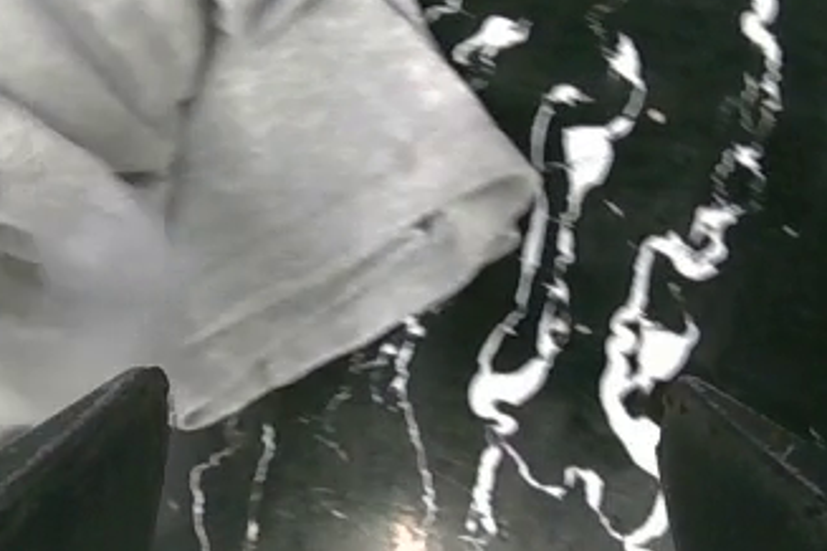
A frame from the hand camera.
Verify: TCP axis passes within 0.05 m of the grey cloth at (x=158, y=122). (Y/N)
N

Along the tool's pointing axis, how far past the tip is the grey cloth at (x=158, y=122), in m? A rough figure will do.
0.16 m

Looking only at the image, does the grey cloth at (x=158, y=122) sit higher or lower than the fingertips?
higher

